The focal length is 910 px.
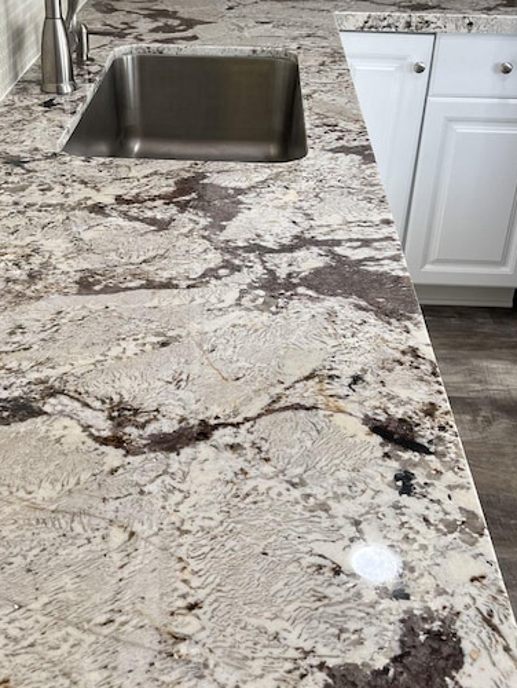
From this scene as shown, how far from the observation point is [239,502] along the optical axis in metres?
0.71

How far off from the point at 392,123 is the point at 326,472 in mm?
1855

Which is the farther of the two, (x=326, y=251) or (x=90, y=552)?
(x=326, y=251)

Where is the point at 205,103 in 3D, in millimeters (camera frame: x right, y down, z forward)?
(-114, -519, 1933)

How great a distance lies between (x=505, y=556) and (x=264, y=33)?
1223mm

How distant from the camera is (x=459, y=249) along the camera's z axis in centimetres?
262

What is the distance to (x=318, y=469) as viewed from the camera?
750 mm

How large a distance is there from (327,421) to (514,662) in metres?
0.26

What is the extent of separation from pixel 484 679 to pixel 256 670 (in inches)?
5.6

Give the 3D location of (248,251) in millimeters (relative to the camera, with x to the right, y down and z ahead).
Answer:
(-13, -113, 1100)

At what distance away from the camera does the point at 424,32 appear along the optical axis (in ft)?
7.49

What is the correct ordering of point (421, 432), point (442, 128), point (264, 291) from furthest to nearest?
1. point (442, 128)
2. point (264, 291)
3. point (421, 432)

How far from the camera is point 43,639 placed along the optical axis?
1.94 ft

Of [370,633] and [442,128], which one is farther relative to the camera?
[442,128]

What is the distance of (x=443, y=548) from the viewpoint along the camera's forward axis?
26.9 inches

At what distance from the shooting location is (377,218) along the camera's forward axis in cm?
118

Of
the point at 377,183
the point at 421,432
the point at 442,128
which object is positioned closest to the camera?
the point at 421,432

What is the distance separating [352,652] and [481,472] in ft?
5.19

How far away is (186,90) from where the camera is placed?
1.92 metres

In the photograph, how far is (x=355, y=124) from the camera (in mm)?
1494

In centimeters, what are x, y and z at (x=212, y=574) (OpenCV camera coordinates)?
(-3, 16, 65)

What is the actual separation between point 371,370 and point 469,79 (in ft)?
5.58

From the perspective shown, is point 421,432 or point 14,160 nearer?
point 421,432
